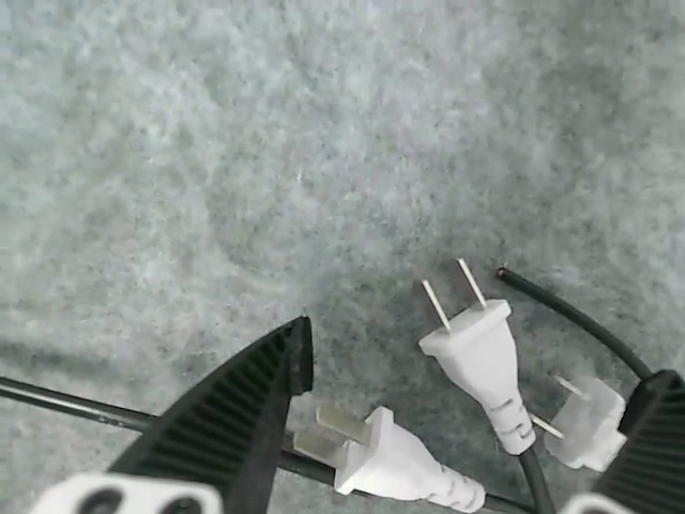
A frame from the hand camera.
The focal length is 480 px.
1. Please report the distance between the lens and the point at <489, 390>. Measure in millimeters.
Estimated at 127mm.
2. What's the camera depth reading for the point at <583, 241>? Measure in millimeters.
Estimated at 136mm.
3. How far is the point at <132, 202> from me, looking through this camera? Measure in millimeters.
The depth is 126mm.
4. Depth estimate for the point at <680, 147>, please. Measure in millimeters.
136mm.
